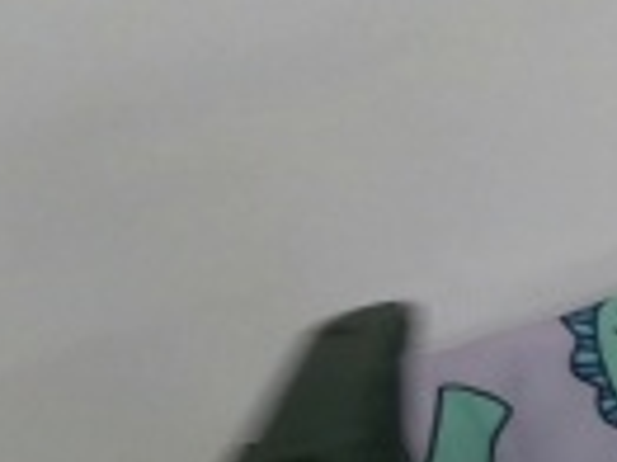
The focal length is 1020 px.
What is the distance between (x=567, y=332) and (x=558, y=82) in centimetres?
6.5

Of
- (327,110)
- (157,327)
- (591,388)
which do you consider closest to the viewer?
(591,388)

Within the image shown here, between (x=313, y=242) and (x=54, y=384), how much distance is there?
0.043 meters

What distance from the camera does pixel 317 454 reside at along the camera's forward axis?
0.074 meters

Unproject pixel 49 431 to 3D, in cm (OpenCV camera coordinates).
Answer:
(-3.4, 2.7, 14.3)

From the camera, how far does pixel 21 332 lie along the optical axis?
151mm

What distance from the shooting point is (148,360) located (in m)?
0.149

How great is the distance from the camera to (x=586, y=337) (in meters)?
0.132

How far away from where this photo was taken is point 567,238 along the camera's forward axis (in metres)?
0.163

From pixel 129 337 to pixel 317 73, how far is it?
0.059 m

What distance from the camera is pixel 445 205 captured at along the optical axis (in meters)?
0.166

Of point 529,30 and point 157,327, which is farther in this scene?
point 529,30

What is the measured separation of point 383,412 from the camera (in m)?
0.084

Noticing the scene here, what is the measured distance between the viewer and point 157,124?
0.174 m

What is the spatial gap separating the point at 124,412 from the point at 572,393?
0.061 metres

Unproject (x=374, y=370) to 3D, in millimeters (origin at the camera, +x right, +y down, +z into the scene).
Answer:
(6, 12, 87)

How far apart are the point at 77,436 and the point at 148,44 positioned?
7.2 centimetres

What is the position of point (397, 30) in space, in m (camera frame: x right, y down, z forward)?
(0.017, -0.036, 0.188)

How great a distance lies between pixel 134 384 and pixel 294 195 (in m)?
0.040

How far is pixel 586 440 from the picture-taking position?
0.118 m

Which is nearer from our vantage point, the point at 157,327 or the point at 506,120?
the point at 157,327

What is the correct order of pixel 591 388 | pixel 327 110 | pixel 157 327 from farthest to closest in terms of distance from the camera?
pixel 327 110 → pixel 157 327 → pixel 591 388
